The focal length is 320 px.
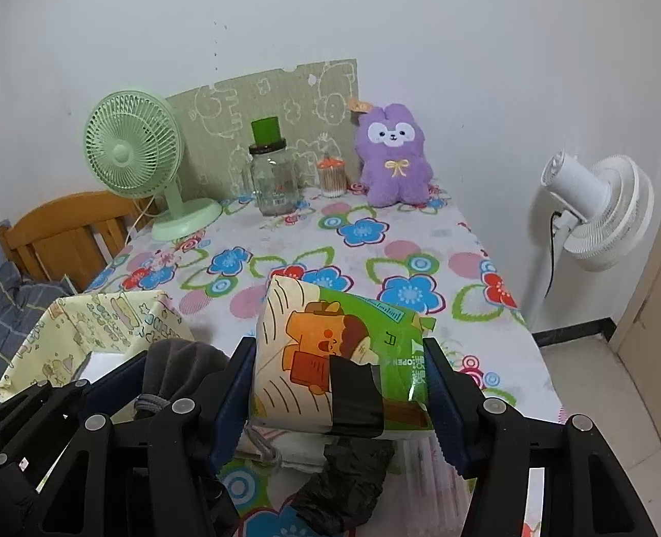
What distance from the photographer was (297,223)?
0.57 m

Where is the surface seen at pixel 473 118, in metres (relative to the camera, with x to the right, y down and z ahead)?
(0.323, -0.339, 0.603)

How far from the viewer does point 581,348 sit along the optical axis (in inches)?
39.02

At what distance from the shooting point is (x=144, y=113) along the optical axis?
0.42 m

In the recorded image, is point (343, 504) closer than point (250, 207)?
Yes

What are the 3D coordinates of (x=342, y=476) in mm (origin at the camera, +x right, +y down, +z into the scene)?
(7, 139, 178)

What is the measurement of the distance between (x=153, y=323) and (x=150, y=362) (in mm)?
130

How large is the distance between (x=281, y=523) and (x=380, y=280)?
0.994ft

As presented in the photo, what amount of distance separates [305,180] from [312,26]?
360 mm

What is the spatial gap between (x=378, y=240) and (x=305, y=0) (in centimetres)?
52.6

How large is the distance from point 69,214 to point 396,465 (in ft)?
3.52

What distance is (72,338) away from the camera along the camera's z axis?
0.30 m

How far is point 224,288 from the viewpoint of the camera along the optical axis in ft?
1.42

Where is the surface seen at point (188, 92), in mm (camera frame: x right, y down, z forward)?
(-333, -404, 595)

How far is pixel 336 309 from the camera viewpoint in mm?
108

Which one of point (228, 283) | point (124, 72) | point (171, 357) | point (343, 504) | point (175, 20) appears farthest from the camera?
point (124, 72)

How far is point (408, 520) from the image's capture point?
0.17m

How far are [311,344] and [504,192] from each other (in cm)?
77.7

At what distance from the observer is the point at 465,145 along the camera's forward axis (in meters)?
0.64

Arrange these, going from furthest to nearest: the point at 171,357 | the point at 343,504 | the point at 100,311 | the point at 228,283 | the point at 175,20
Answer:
the point at 175,20 → the point at 228,283 → the point at 100,311 → the point at 343,504 → the point at 171,357

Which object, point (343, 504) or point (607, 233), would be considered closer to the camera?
point (343, 504)

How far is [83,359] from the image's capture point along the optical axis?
31.1 centimetres

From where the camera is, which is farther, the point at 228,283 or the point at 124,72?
the point at 124,72
